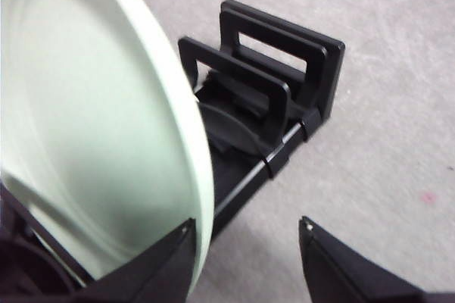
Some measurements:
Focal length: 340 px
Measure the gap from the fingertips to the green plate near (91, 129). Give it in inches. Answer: Roughly 4.1 inches
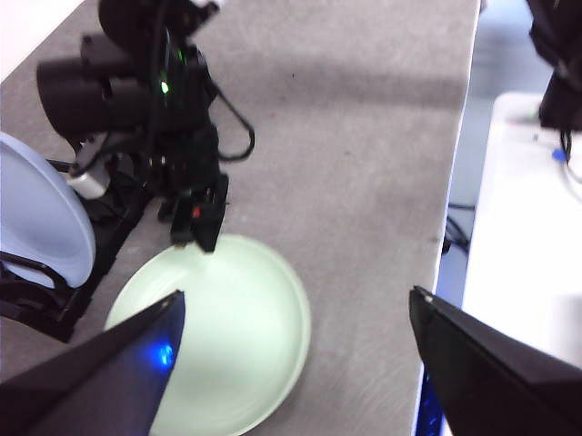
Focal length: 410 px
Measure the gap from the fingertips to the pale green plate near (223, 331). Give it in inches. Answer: Roughly 12.6 inches
